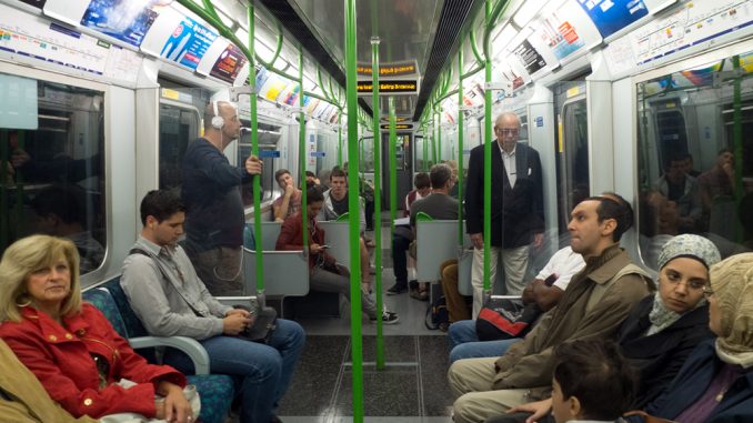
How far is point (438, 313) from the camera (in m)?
5.48
